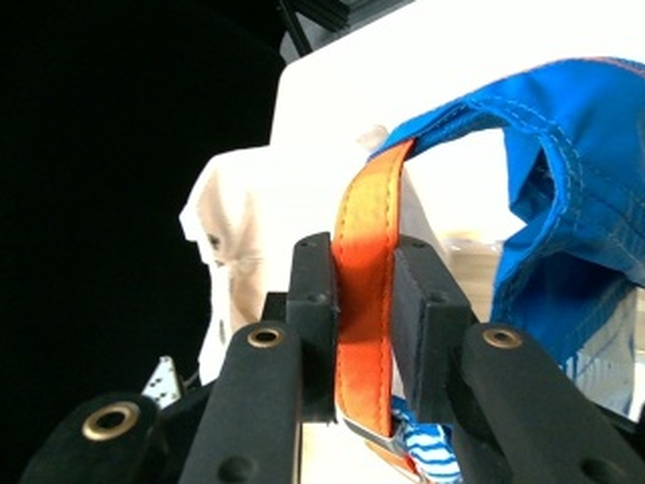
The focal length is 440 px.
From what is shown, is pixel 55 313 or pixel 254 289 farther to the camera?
pixel 55 313

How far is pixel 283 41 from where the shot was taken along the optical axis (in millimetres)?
1552

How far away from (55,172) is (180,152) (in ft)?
1.042

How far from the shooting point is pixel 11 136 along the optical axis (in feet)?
3.228

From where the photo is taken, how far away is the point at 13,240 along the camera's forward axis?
100.0 cm

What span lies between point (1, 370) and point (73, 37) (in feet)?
2.636

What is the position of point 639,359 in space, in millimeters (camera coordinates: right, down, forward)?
(214, 79, 293)

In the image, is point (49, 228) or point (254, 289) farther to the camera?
point (49, 228)

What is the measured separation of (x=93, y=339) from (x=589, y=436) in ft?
4.117

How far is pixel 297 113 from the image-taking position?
660 mm

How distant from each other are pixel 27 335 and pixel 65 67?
0.646 m

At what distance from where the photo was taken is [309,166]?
23.8 cm

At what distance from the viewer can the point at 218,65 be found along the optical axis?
4.264 feet

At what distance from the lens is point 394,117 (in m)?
0.502

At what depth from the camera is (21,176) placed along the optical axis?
1001mm

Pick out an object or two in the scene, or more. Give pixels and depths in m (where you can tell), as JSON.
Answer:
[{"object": "blue cap", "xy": [623, 164]}, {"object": "orange strap", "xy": [369, 214]}, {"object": "white cap", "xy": [230, 230], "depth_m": 0.249}]

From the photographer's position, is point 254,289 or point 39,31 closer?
point 254,289

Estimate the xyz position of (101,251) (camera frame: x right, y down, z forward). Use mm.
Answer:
(-566, 23, 1120)
